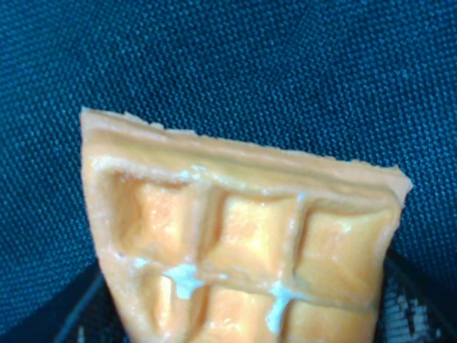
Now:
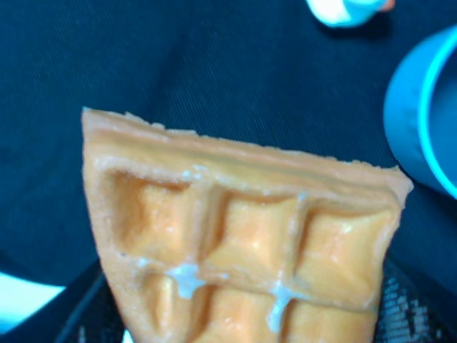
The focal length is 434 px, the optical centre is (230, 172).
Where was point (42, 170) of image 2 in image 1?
out of view
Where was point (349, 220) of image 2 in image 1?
moved
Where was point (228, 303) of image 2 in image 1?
moved
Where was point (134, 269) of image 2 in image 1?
moved
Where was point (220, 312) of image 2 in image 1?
moved
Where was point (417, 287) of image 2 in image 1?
on the gripper
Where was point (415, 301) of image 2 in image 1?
on the gripper
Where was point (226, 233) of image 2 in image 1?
moved
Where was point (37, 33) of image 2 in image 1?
out of view
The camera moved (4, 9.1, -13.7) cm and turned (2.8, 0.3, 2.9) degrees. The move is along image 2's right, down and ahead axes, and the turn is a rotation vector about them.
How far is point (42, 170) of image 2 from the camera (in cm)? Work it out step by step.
In image 1: out of view, so can't triangulate
Depth ≈ 27.3 cm
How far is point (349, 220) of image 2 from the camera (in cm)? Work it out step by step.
In image 1: it moved, so can't triangulate
Depth ≈ 10.0 cm
